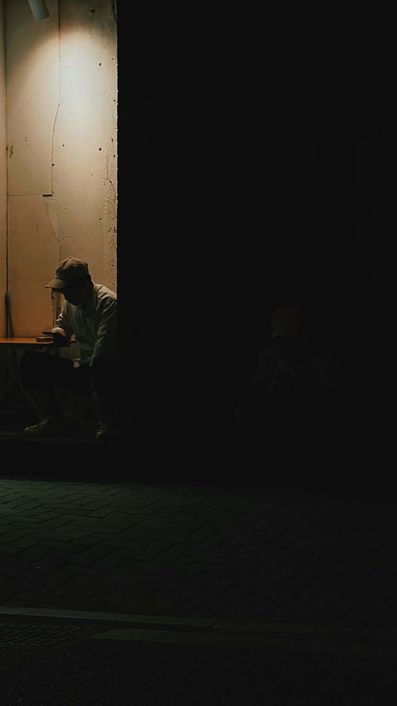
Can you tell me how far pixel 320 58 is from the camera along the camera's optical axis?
9.12 metres

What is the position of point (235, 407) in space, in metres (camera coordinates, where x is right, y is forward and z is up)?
(0.30, 9.34, -0.44)

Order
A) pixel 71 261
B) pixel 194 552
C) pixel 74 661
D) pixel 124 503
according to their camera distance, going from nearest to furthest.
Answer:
pixel 74 661
pixel 194 552
pixel 124 503
pixel 71 261

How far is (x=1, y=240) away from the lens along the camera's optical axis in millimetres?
11604

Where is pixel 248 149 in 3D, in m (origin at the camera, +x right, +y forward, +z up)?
(0.41, 9.38, 1.65)

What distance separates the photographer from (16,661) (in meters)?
5.07

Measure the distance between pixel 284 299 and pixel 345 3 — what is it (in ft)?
7.78

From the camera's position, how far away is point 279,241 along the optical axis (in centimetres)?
950

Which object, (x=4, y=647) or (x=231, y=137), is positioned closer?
(x=4, y=647)

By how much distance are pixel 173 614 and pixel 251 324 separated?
408 cm

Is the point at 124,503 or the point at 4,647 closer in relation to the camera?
the point at 4,647

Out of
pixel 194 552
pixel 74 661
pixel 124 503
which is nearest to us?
pixel 74 661

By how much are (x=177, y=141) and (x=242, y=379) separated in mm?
2012

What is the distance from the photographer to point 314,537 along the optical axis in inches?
287

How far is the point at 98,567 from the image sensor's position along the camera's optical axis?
6670mm

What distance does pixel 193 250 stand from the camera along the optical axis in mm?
9421

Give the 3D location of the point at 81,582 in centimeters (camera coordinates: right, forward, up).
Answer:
(-65, 639, -127)

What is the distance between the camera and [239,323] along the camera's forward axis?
9476 millimetres

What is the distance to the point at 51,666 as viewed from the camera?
4998 millimetres

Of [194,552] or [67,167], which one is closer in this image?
[194,552]

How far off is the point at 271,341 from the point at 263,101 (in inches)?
76.0

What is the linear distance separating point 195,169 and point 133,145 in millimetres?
547

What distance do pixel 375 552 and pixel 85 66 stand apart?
6.33 m
